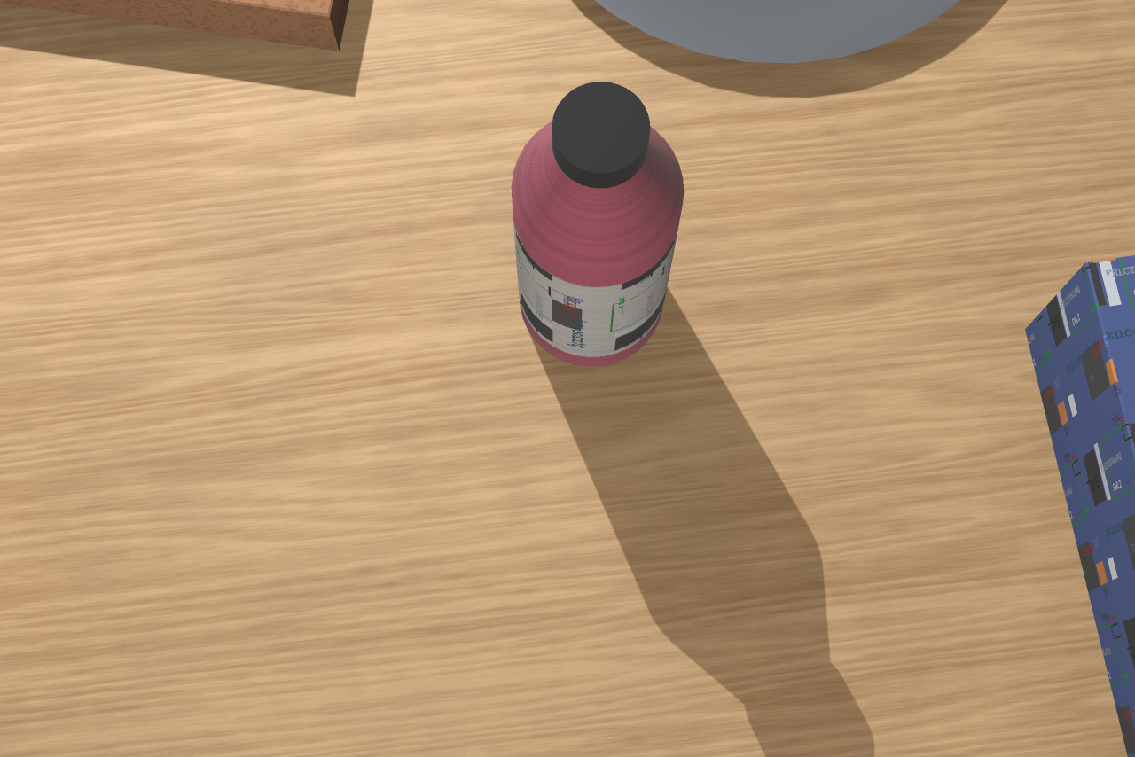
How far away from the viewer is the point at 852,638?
677 millimetres

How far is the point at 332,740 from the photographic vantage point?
0.667m

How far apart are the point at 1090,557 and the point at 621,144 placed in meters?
0.263

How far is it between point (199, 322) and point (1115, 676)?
0.378 metres

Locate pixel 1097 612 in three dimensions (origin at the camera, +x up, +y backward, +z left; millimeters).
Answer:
(-89, -674, -201)

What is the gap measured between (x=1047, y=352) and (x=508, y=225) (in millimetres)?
218

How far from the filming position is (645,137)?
0.541m

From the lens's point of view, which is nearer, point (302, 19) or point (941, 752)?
point (941, 752)

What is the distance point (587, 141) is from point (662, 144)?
0.175ft

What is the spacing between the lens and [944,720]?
0.670m

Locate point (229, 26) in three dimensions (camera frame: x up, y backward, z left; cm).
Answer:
(14.4, -72.9, 13.9)

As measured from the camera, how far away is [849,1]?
2.401 ft

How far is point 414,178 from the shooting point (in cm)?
72.4

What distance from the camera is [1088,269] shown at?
2.052 ft

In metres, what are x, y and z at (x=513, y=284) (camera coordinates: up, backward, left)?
(0.038, -0.712, 0.021)

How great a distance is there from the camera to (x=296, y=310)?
2.327 ft

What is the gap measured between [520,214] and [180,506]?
0.648ft

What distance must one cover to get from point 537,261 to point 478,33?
17.4 centimetres

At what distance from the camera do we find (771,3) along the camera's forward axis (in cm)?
73.2
